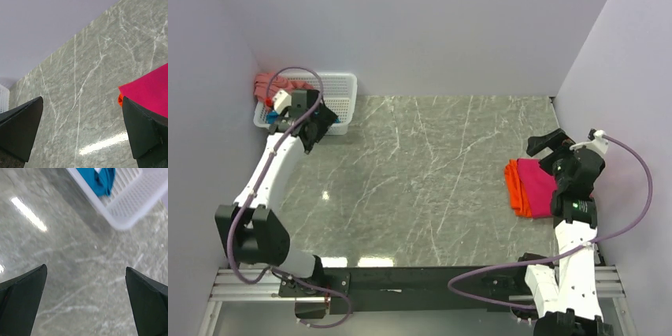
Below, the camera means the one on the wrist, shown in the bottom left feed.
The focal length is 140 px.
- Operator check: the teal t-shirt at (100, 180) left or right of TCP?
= right
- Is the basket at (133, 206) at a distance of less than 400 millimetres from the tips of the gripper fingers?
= Yes
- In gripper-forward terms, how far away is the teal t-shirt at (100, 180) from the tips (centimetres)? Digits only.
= 25
